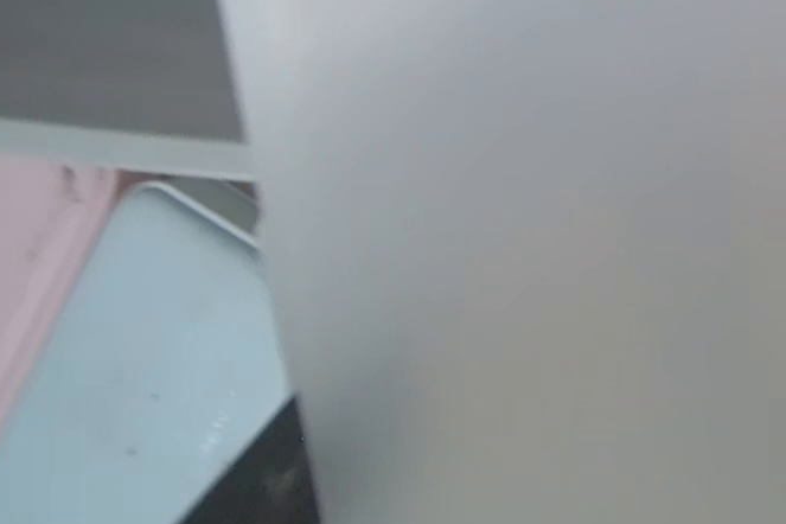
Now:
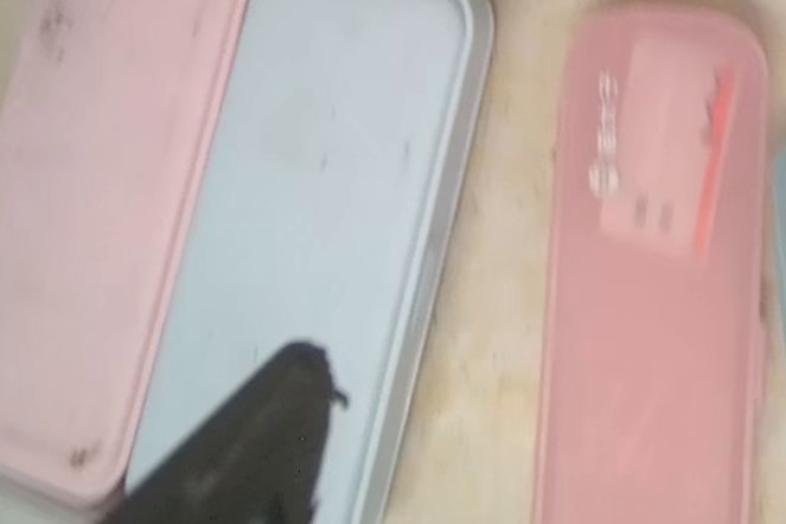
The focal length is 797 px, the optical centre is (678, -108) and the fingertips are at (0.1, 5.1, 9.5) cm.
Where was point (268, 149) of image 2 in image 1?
[77, 422]
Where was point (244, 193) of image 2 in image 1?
[38, 452]
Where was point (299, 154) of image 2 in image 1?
[108, 436]
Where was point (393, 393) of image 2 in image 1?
out of view
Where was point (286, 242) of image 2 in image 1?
[68, 522]
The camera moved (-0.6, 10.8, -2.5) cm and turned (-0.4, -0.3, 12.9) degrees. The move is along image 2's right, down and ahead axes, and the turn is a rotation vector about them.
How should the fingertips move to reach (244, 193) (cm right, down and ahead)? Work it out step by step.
In image 1: (38, 452)
Lens distortion: small
Without the rotation = (38, 452) rotated by (0.4, 0.3, -12.9) degrees = (187, 569)
Shift in y = 569 - 193 = 376 px
Pixels from centre = 569 - (-108) = 677 px
Depth = (focal length * move down - pixels from centre * move ahead) / shift = (797 * 10.8 - 677 * (-2.5)) / 376 = (8607.6 - (-1692.5)) / 376 = 10300.1 / 376 = 27.4 cm
Right of the camera ~ -14.9 cm
Down from the camera ~ 9.6 cm
From the fingertips = (right, down, depth) - fingertips = (-14.9, 9.6, 27.4) - (0.1, 5.1, 9.5) = (-15.0, 4.5, 17.9) cm
Between the fingers? no
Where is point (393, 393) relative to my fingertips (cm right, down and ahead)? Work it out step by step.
In image 1: out of view, so can't triangulate
Depth by eye ~ 27.0 cm
Right of the camera ~ -9.7 cm
Down from the camera ~ 15.8 cm
From the fingertips = (right, down, depth) - fingertips = (-9.7, 15.8, 27.0) - (0.1, 5.1, 9.5) = (-9.8, 10.7, 17.5) cm
Between the fingers? no
